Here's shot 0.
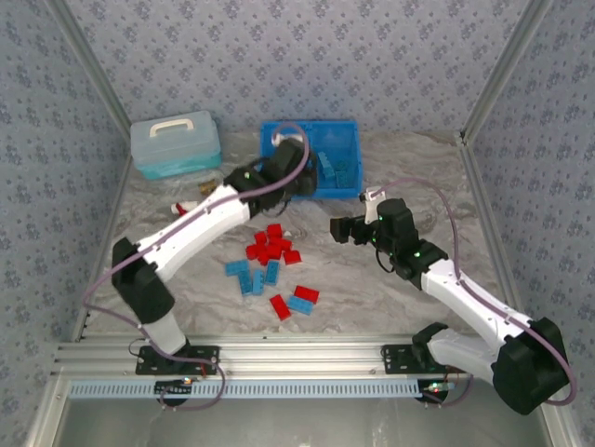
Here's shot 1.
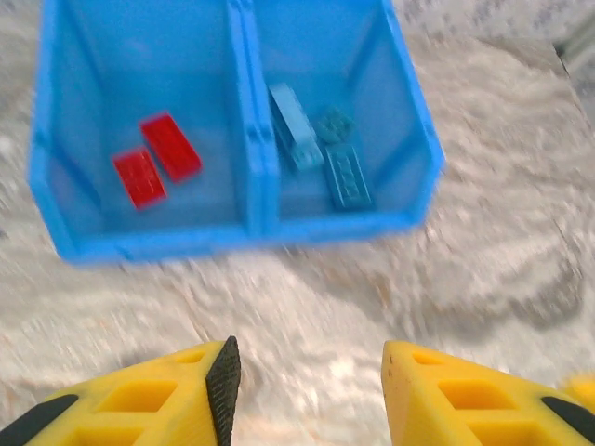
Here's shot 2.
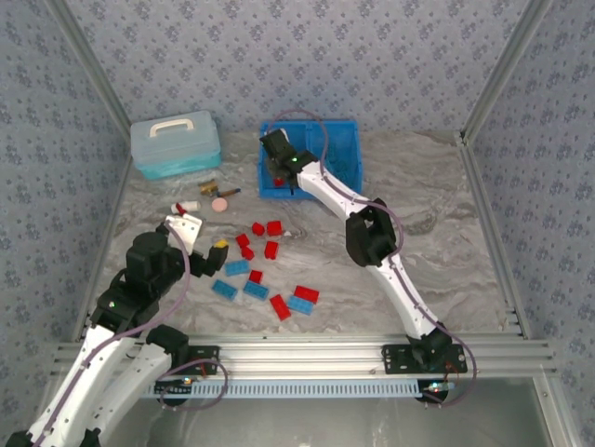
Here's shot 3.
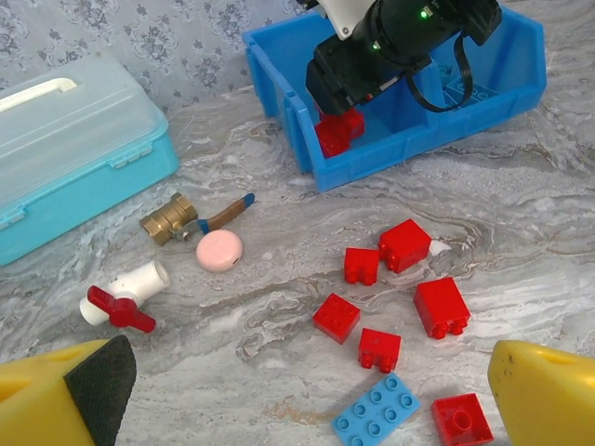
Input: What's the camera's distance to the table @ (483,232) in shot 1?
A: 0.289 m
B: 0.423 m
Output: B
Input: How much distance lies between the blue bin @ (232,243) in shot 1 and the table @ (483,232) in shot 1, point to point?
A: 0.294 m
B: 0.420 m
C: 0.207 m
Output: A
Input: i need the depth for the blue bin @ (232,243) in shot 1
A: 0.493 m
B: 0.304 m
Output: B
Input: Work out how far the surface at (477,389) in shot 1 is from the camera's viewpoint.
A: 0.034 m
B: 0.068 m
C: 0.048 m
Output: B
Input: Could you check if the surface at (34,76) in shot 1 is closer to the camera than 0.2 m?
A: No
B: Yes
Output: A
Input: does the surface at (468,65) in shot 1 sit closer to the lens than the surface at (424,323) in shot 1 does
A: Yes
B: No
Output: B
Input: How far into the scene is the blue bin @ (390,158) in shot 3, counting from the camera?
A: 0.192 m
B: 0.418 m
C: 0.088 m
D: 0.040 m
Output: B
